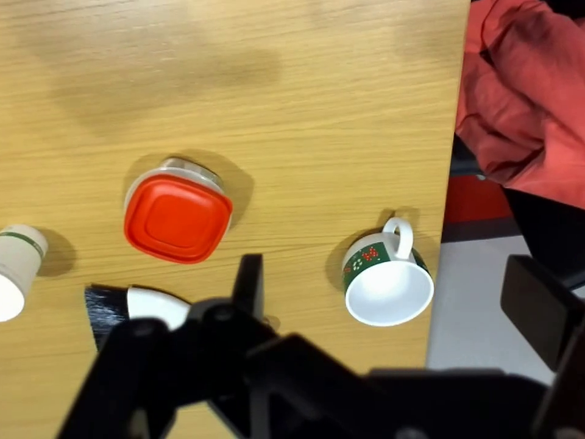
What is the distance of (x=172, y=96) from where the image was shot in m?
0.53

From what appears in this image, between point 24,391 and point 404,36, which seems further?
point 24,391

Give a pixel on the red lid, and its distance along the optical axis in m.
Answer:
(178, 217), 0.547 m

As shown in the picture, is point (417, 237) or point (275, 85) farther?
point (417, 237)

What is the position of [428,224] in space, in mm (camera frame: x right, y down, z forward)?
(203, 7, 664)

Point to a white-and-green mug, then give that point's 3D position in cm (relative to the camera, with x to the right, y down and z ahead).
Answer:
(389, 292), at (14.2, 10.8, 65.7)

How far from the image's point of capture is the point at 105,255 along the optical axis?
0.66 m

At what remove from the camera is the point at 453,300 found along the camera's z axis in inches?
58.72

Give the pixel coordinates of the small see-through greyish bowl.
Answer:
(191,169)

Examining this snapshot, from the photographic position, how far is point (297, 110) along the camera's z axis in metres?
0.55

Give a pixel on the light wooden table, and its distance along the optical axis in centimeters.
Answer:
(300, 122), 56.1 centimeters

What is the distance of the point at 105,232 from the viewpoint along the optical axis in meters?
0.63

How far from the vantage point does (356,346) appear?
2.699ft

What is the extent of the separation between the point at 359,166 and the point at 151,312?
40.1cm

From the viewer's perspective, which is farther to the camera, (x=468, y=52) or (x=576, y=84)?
(x=468, y=52)

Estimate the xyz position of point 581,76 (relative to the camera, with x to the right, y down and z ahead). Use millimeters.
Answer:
(400, -198, 616)

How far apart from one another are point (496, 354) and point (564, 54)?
989 mm

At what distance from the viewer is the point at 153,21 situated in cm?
48.3

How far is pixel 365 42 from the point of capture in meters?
0.51

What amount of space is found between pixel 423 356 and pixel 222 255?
44.4 cm

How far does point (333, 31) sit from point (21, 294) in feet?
1.64
